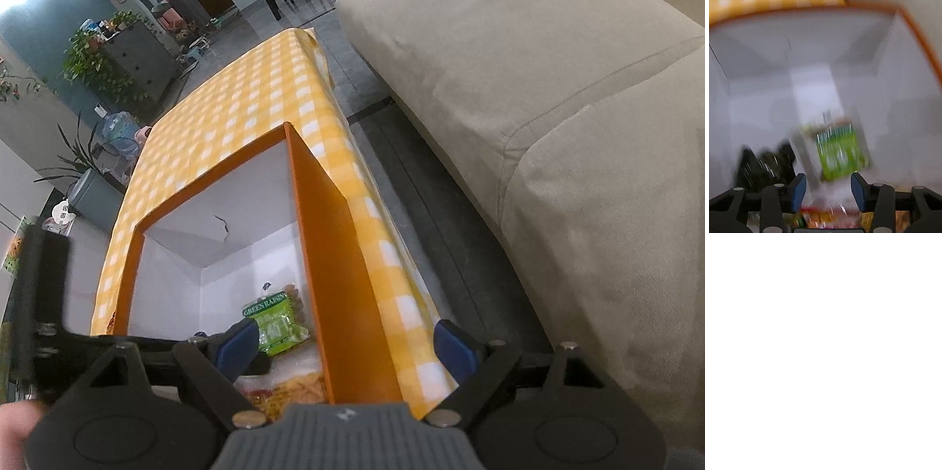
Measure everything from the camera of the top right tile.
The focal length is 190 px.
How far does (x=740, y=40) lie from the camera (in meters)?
0.17

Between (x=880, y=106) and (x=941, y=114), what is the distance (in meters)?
0.10

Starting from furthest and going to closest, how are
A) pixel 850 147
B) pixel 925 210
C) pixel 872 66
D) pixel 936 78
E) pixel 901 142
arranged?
pixel 872 66
pixel 901 142
pixel 850 147
pixel 936 78
pixel 925 210

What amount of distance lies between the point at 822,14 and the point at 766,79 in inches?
4.48

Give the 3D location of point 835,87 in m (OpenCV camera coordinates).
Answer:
(0.012, -0.039, 0.245)

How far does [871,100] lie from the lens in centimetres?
24.4

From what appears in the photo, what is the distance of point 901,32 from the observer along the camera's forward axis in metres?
0.18

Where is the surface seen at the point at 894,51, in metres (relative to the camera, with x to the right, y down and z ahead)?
(0.083, -0.081, 0.209)

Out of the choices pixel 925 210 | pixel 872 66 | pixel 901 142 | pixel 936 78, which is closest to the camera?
pixel 925 210

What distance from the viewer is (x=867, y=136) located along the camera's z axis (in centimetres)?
22.6

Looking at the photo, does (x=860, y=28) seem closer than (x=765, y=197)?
No

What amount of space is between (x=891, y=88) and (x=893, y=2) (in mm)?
378

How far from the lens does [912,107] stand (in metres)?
0.20

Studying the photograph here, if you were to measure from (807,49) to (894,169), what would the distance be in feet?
0.60

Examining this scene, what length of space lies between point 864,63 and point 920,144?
0.14 meters

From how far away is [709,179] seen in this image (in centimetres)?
12.2

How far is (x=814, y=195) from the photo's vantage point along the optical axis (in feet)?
0.64

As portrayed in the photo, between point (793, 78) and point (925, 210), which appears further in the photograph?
point (793, 78)

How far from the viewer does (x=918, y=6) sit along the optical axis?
0.41 m

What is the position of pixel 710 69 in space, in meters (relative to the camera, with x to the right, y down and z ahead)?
(-0.116, -0.050, 0.159)

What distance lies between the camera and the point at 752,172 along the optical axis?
0.16 m

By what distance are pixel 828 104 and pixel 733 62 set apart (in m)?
0.13

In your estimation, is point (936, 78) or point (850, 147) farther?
point (850, 147)
